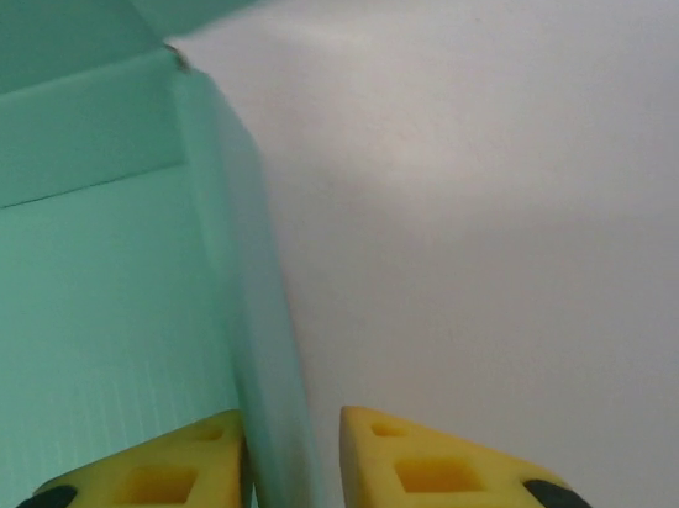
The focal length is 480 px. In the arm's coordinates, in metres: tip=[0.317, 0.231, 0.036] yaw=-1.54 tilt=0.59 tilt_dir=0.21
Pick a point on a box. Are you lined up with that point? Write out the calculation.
Box: at (88, 302)
Going straight down, the gripper lands at: (295, 432)
Offset right in the image ≈ -0.055 m
Offset up in the image ≈ 0.026 m
Image right, in the arm's axes = (cos(yaw), sin(yaw)) = (cos(-1.54), sin(-1.54)) = (0.031, -1.000)
Image up, in the arm's axes = (-sin(yaw), cos(yaw)) = (1.000, 0.031)
Move = offset right × image right + offset up × image up = -0.055 × (0.031, -1.000) + 0.026 × (1.000, 0.031) = (0.024, 0.056) m
Goal = tip + move = (0.317, 0.231) + (0.024, 0.056) = (0.341, 0.287) m
Distance to move = √(0.024² + 0.056²) = 0.061 m
Lined up (within 0.02 m)? 0.061 ≥ 0.02, so no
